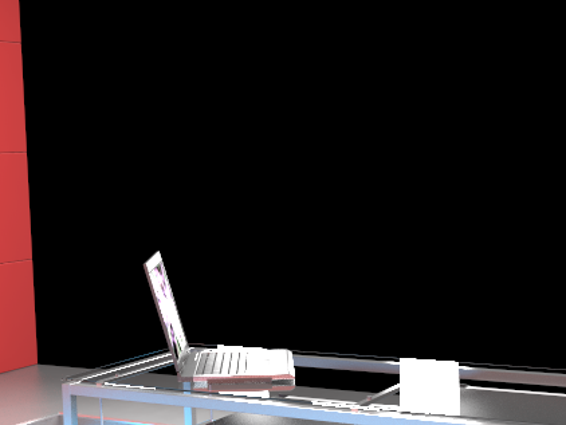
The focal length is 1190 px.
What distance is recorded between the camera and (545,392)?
256 centimetres

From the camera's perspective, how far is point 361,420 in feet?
8.08

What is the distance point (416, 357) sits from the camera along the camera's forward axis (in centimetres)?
460

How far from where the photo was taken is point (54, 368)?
17.8 ft

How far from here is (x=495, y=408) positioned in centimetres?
242

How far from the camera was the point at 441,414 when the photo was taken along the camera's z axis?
7.79 ft

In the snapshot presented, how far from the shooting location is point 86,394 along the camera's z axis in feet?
9.25
